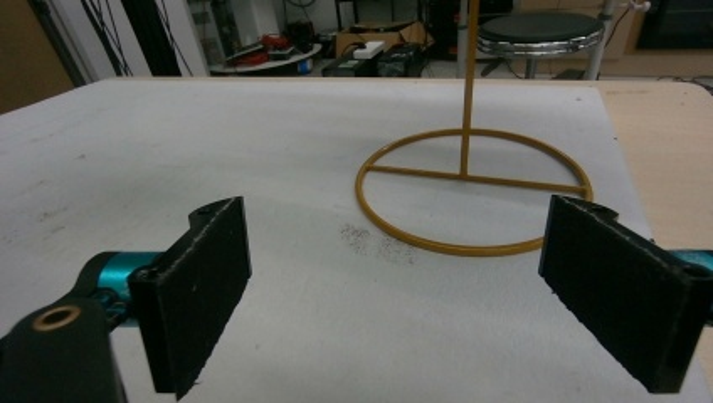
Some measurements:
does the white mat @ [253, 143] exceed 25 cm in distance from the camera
Yep.
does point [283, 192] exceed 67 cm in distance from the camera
Nope.
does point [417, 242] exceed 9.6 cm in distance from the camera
Yep.
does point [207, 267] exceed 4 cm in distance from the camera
Yep.
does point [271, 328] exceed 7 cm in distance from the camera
Yep.
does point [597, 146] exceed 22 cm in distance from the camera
Yep.
